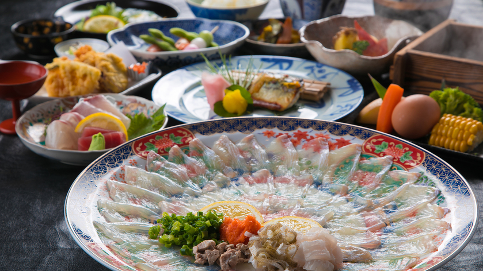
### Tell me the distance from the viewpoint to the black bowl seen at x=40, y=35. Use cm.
79.1 cm

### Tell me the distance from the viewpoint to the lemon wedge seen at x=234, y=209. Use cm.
43.3 cm

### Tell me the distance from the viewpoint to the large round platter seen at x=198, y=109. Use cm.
63.1 cm

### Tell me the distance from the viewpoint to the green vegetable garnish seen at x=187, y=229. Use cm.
40.1 cm

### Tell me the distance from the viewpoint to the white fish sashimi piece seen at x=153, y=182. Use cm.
46.2 cm

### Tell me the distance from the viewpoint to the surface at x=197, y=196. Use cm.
46.1 cm

